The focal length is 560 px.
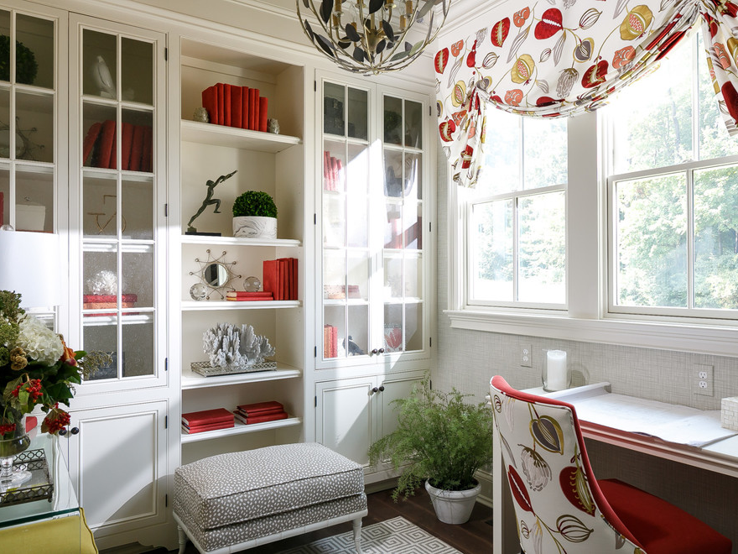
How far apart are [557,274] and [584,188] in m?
0.47

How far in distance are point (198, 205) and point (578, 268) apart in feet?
6.77

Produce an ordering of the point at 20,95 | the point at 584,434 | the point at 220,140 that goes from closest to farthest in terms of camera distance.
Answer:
1. the point at 584,434
2. the point at 20,95
3. the point at 220,140

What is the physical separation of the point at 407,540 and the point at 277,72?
2.70 m

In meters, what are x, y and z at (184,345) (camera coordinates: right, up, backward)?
(-1.02, -0.38, -3.13)

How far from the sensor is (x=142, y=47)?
269cm

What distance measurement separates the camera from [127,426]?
264cm

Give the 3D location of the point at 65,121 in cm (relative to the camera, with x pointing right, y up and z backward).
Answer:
(-133, 69, -251)

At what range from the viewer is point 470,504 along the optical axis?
2920 millimetres

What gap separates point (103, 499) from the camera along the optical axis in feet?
8.51

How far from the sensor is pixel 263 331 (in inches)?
134

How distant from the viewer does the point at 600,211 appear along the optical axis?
101 inches

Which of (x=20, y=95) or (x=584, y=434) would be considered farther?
(x=20, y=95)

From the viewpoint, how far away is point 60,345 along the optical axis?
5.75 feet

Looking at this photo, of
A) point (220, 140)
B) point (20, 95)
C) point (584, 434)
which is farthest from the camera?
point (220, 140)

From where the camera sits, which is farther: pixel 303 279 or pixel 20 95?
pixel 303 279

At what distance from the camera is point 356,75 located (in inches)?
128

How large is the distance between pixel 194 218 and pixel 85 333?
0.81 m

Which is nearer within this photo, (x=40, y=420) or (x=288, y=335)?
(x=40, y=420)

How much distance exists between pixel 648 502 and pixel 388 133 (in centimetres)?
241

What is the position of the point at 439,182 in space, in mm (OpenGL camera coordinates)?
(462, 613, -3616)

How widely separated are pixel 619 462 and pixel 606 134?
1489 mm

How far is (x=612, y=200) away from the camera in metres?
2.56
